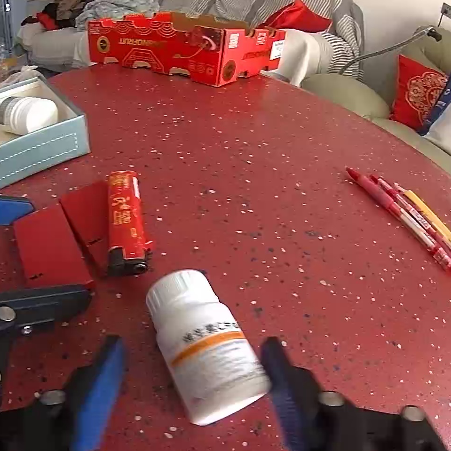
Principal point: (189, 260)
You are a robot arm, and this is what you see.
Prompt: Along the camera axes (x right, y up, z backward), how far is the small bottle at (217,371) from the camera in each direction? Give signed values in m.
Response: [0.008, -0.036, -0.095]

